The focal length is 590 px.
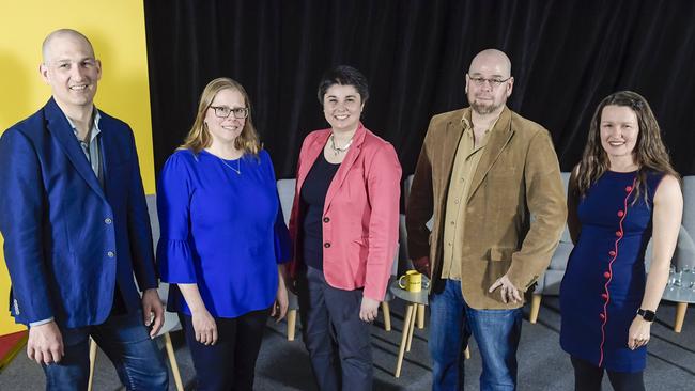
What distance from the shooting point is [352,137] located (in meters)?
2.11

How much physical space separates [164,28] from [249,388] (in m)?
2.43

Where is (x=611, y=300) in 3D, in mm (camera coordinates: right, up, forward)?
(866, -346, 1939)

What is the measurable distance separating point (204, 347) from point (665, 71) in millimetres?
4116

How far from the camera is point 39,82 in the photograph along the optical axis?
10.2 feet

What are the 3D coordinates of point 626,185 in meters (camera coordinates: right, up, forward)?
(0.91, 0.03, 1.93)

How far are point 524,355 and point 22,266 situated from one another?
264 centimetres

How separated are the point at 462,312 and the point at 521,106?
267cm

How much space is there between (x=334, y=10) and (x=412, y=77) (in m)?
0.74

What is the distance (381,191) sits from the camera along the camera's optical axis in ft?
6.69

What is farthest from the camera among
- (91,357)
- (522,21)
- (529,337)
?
(522,21)

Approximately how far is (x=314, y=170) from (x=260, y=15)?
1.99 m

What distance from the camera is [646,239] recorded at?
6.33 ft

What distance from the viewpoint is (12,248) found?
156cm

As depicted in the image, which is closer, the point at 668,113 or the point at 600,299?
the point at 600,299

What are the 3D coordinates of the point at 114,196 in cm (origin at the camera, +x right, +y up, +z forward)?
(-69, 0, 175)

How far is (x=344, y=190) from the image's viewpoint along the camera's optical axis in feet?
6.70

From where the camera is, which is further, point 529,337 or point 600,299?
point 529,337

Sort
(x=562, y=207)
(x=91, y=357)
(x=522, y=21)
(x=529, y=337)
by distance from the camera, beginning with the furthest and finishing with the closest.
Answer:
(x=522, y=21)
(x=529, y=337)
(x=91, y=357)
(x=562, y=207)

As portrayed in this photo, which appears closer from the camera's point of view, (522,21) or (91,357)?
(91,357)

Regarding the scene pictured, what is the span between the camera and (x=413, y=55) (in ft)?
13.8

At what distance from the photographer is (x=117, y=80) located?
3219mm

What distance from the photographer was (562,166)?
4578mm
